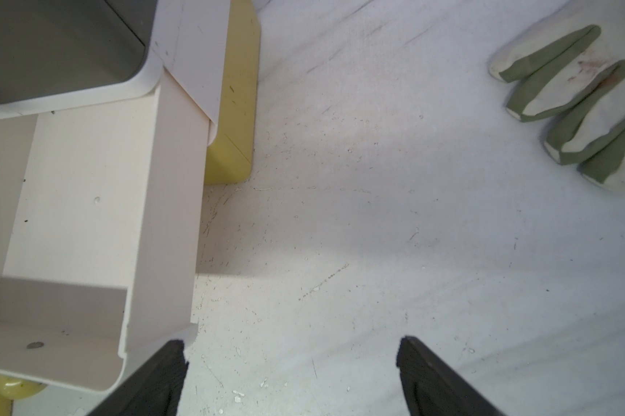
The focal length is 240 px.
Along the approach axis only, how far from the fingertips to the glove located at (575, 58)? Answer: 0.180 m
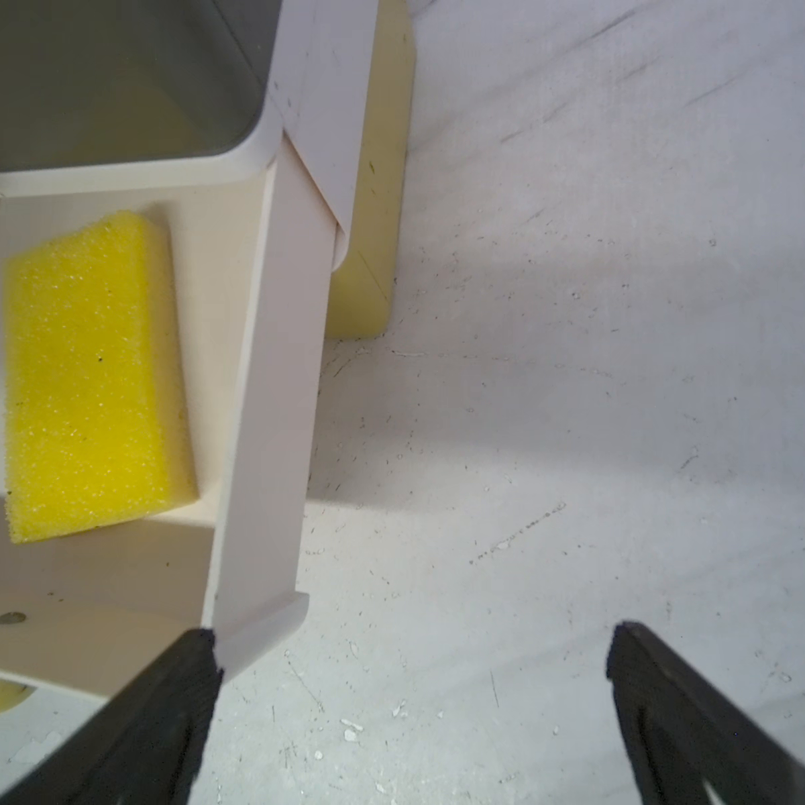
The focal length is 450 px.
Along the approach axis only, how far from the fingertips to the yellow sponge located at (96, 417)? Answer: 0.089 m
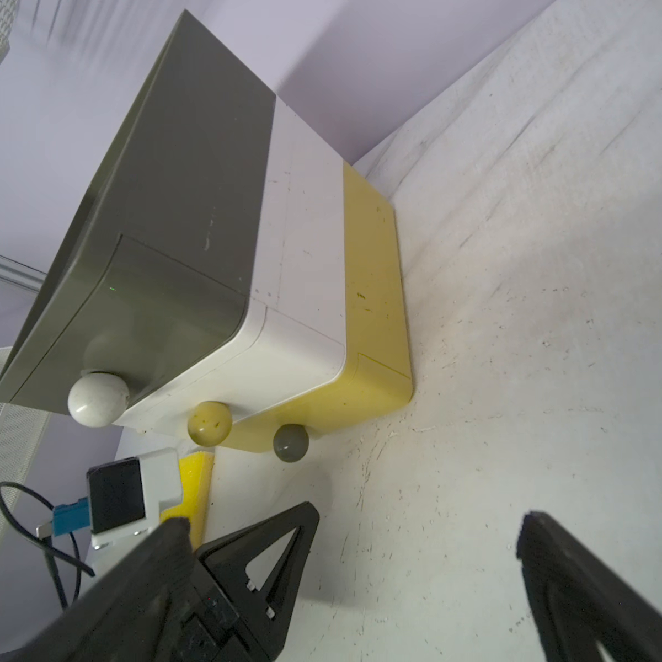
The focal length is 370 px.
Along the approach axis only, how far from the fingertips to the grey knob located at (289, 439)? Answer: 0.160 m
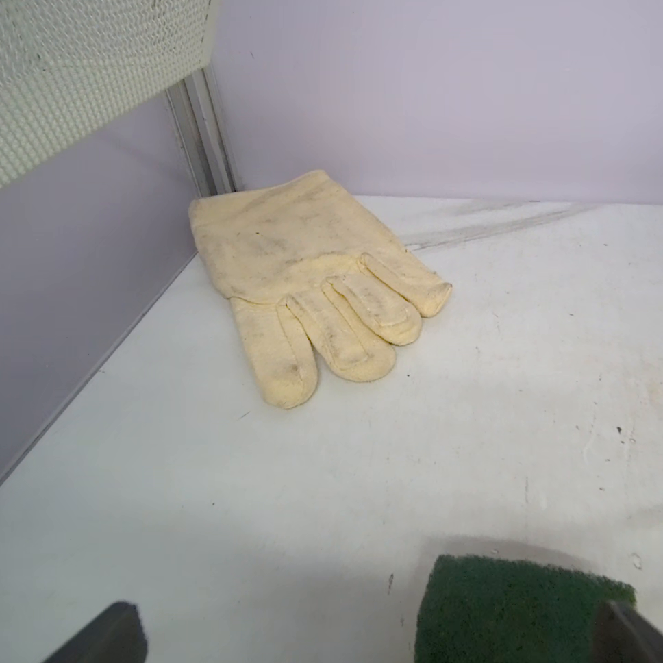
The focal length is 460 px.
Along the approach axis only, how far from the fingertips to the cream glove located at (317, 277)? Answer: 0.249 m
